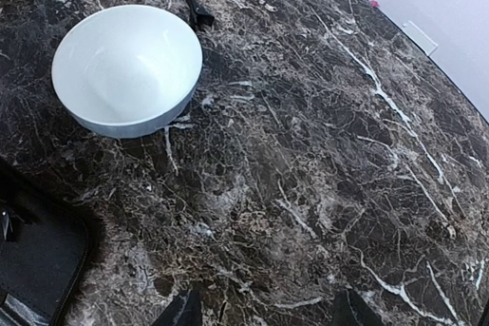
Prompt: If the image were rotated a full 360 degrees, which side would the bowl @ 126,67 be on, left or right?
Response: left

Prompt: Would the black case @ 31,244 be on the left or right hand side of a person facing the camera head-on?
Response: right

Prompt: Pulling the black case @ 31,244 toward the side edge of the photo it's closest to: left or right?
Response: left

